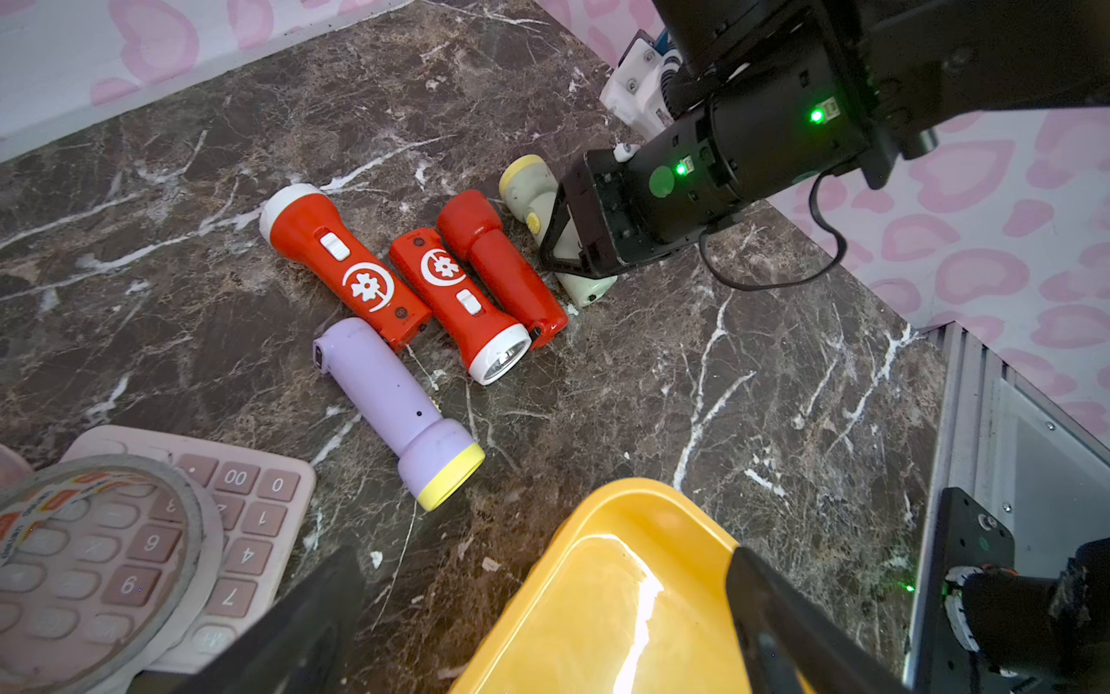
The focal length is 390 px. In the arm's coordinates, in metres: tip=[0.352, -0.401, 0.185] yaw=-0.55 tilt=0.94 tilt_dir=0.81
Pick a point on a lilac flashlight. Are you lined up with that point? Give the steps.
Lilac flashlight: at (441, 456)
Spot straight below the gripper: (470, 550)
Error right in the picture ≈ -0.025 m
Error up in the picture ≈ 0.045 m
Picture right, in the arm's axes = (cos(yaw), sin(yaw)) = (cos(-0.55), sin(-0.55)) = (0.853, -0.523)
Picture up, in the arm's axes = (-sin(yaw), cos(yaw)) = (0.523, 0.853)
Move = error right * picture right + error up * picture up = -0.025 * (0.853, -0.523) + 0.045 * (0.523, 0.853) = (0.002, 0.051) m
Goal = tip + move = (0.352, -0.401) + (0.002, 0.051) = (0.354, -0.350) m
Distance to move = sqrt(0.002^2 + 0.051^2) = 0.051 m
Lined up (within 0.02 m)? 0.051 >= 0.02, so no
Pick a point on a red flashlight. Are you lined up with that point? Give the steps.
Red flashlight: at (491, 338)
Spot straight below the gripper: (470, 550)
Error right in the picture ≈ -0.001 m
Error up in the picture ≈ 0.114 m
Picture right, in the arm's axes = (cos(yaw), sin(yaw)) = (cos(-0.55), sin(-0.55)) = (0.853, -0.523)
Picture up, in the arm's axes = (-sin(yaw), cos(yaw)) = (0.523, 0.853)
Move = error right * picture right + error up * picture up = -0.001 * (0.853, -0.523) + 0.114 * (0.523, 0.853) = (0.059, 0.098) m
Goal = tip + move = (0.352, -0.401) + (0.059, 0.098) = (0.411, -0.303) m
Distance to move = sqrt(0.059^2 + 0.098^2) = 0.114 m
Lined up (within 0.02 m)? 0.114 >= 0.02, so no
